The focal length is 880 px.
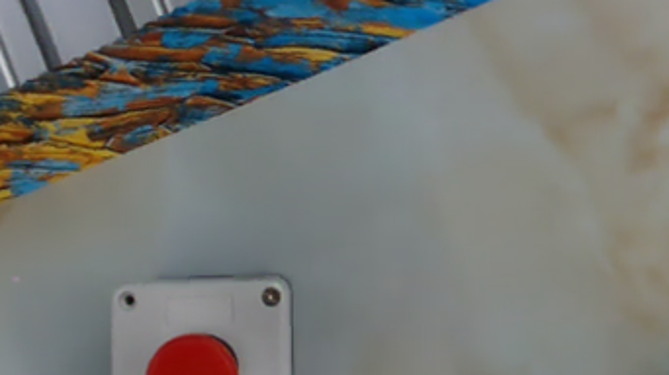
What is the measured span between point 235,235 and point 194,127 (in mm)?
56

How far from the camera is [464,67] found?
0.435m

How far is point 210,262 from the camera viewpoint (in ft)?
1.397

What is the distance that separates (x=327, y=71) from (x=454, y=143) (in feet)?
0.234

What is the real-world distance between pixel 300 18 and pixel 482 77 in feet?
0.306

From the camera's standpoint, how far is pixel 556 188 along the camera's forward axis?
43.2 cm

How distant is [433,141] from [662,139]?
0.111 metres

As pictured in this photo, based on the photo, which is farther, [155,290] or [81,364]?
[81,364]

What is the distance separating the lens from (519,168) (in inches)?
17.00

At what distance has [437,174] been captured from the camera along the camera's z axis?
431 millimetres

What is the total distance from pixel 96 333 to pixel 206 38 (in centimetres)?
15.2

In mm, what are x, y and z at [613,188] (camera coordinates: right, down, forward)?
(135, 1, 432)

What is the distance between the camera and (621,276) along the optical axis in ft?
1.408

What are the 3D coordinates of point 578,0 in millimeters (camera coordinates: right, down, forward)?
(119, -91, 438)

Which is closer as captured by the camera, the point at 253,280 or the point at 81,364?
the point at 253,280

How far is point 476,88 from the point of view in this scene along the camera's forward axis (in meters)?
0.434

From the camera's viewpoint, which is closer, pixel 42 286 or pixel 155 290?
pixel 155 290

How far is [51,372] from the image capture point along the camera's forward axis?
42.0cm

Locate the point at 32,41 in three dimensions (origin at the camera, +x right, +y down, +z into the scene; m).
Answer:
(-0.147, -0.071, 0.433)

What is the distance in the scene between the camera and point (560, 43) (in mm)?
436

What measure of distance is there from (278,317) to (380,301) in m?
0.083
